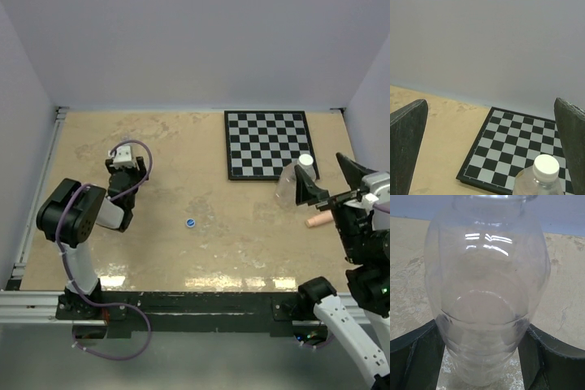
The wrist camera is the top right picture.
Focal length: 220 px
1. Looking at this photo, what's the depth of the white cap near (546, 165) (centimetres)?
34.1
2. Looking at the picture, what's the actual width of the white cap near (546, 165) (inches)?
1.6
